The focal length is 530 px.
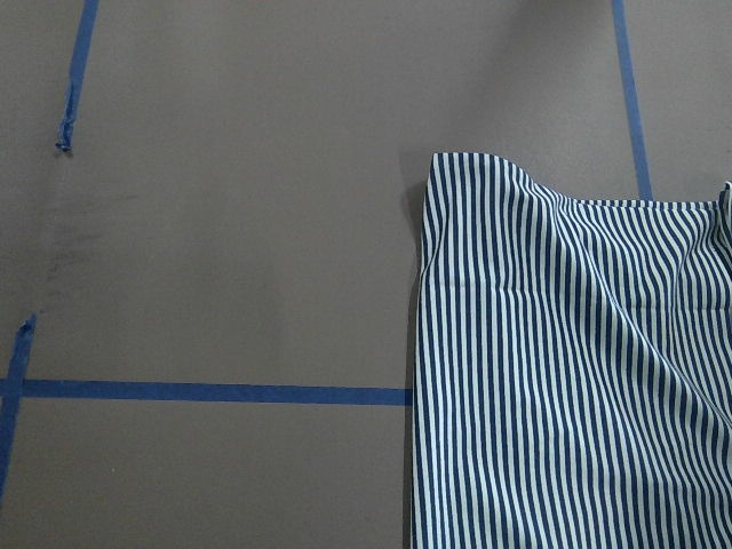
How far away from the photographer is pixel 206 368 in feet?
1.028

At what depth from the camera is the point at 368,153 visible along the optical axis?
1.196 feet

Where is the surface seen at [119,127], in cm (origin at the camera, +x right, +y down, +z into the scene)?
(-16.3, -9.9, 35.0)

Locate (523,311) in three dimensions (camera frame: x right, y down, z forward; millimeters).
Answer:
(100, 22, 339)

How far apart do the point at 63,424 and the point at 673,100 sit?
0.469m

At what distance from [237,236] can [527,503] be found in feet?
0.779

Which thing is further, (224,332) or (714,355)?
(714,355)

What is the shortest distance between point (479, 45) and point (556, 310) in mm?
207

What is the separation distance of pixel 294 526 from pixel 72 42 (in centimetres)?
34.8

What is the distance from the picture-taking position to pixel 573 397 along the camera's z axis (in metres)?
0.327

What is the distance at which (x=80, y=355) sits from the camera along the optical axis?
308mm

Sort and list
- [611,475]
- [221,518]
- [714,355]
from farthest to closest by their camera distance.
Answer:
[714,355]
[611,475]
[221,518]

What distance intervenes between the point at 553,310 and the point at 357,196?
0.482 feet

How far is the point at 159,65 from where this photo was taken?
0.366m

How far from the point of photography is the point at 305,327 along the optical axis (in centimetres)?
32.6

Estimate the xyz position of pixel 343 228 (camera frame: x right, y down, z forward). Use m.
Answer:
(-0.015, -0.032, 0.347)

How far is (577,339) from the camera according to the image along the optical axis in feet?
1.105

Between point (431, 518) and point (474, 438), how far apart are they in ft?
0.167

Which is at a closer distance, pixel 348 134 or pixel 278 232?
pixel 278 232

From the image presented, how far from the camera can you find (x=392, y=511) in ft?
0.991

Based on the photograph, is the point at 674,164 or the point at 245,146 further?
the point at 674,164

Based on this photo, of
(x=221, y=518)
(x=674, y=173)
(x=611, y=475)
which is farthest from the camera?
(x=674, y=173)

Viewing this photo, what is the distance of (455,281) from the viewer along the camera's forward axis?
341mm
